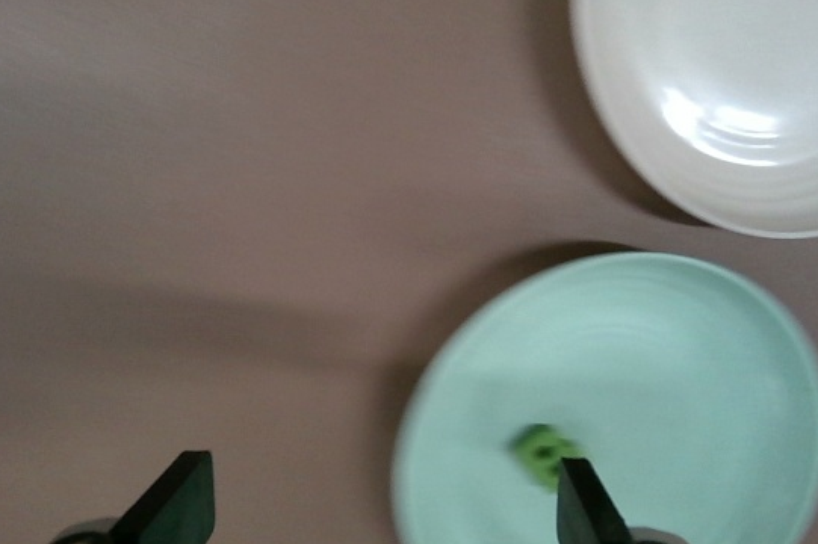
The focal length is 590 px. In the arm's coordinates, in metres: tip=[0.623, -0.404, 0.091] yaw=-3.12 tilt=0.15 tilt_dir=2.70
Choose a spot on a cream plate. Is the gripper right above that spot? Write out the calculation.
Cream plate: pixel (740, 18)
Spot straight below the gripper: (371, 374)
Offset right in the picture ≈ 0.159 m
Offset up in the picture ≈ 0.148 m
Picture right, in the arm's axes = (cos(yaw), sin(yaw)) = (cos(-3.12), sin(-3.12)) = (-1.000, -0.022)
Picture up, in the arm's axes = (-sin(yaw), cos(yaw)) = (0.022, -1.000)
Move = offset right · picture right + offset up · picture up = 0.159 · (-1.000, -0.022) + 0.148 · (0.022, -1.000) = (-0.156, -0.151) m
New position = tip + move = (0.623, -0.404) + (-0.156, -0.151) = (0.467, -0.555) m
Distance to move = √((-0.156)² + (-0.151)²) = 0.217 m
Lined up (within 0.02 m)? 0.217 ≥ 0.02, so no
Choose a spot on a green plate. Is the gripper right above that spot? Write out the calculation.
Green plate: pixel (663, 361)
Spot straight below the gripper: (371, 374)
Offset right in the picture ≈ 0.131 m
Offset up in the picture ≈ -0.001 m
Picture right, in the arm's axes = (cos(yaw), sin(yaw)) = (cos(-3.12), sin(-3.12)) = (-1.000, -0.022)
Picture up, in the arm's axes = (-sin(yaw), cos(yaw)) = (0.022, -1.000)
Move = offset right · picture right + offset up · picture up = 0.131 · (-1.000, -0.022) + (-0.001) · (0.022, -1.000) = (-0.131, -0.002) m
New position = tip + move = (0.623, -0.404) + (-0.131, -0.002) = (0.492, -0.406) m
Distance to move = √((-0.131)² + (-0.002)²) = 0.131 m
Lined up (within 0.02 m)? 0.131 ≥ 0.02, so no
